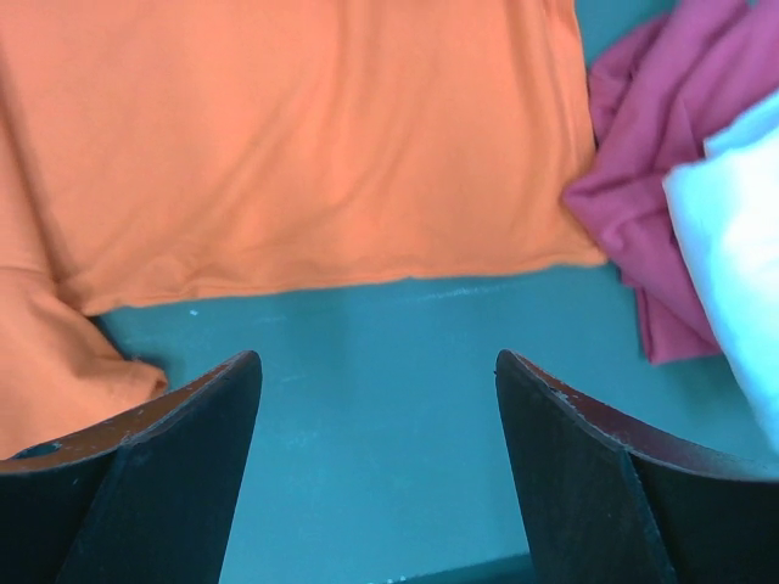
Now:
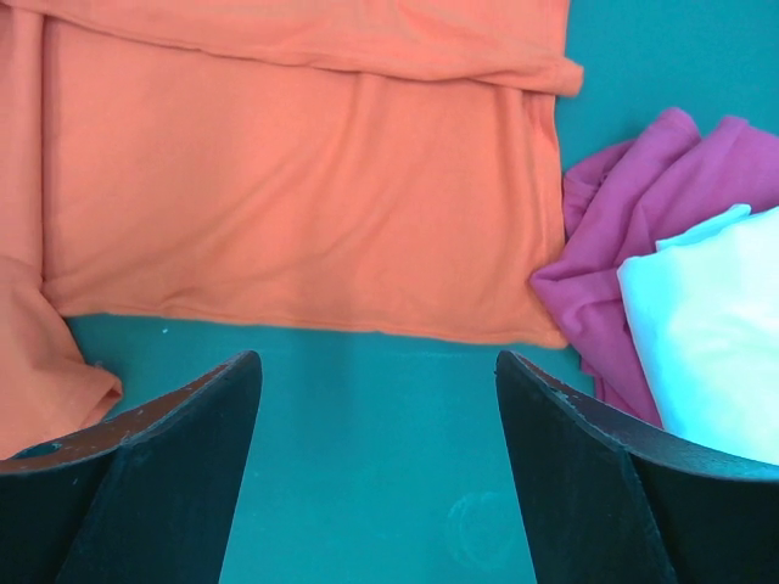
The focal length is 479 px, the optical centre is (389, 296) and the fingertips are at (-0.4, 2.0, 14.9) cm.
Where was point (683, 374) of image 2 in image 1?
[738, 285]
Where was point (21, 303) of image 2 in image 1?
[41, 313]
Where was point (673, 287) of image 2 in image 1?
[728, 197]
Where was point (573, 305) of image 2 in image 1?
[613, 222]
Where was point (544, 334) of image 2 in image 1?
[582, 253]
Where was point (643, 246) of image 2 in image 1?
[686, 145]
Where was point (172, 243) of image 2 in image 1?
[179, 221]
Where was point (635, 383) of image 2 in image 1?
[683, 295]
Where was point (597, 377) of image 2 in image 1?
[638, 289]
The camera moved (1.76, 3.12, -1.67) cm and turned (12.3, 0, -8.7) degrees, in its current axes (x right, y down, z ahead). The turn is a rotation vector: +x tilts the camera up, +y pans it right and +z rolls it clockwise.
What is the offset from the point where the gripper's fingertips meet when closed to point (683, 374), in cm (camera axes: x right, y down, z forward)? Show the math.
Match in image 1: (738, 285)
Lens distortion: small
Without the rotation = (738, 285) rotated by (-12.3, 0, 8.7) degrees = (738, 444)
Shift in y = 444 − 374 = 70 px
Pixels from centre = 444 − 296 = 148 px
Depth = (focal length × move down − pixels from centre × move ahead) / shift = (479 × 3.12 − 148 × (-1.67)) / 70 = (1494.48 − (-247.16)) / 70 = 1741.64 / 70 = 24.9 cm
Right of the camera ≈ 15.5 cm
Down from the camera ≈ 4.1 cm
Offset = (right, down, depth) − fingertips = (15.5, 4.1, 24.9) − (-0.4, 2.0, 14.9) = (15.9, 2.1, 10.0) cm
Would closing now pinch that exact spot? no
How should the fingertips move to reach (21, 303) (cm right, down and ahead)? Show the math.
Match in image 1: (41, 313)
Lens distortion: small
Without the rotation = (41, 313) rotated by (-12.3, 0, 8.7) degrees = (28, 363)
Shift in y = 363 − 303 = 60 px
Pixels from centre = 363 − 296 = 67 px
Depth = (focal length × move down − pixels from centre × move ahead) / shift = (479 × 3.12 − 67 × (-1.67)) / 60 = (1494.48 − (-111.89)) / 60 = 1606.37 / 60 = 26.8 cm
Right of the camera ≈ -21.0 cm
Down from the camera ≈ 0.4 cm
Offset = (right, down, depth) − fingertips = (-21.0, 0.4, 26.8) − (-0.4, 2.0, 14.9) = (-20.6, -1.6, 11.9) cm
Would closing now pinch that exact spot? no
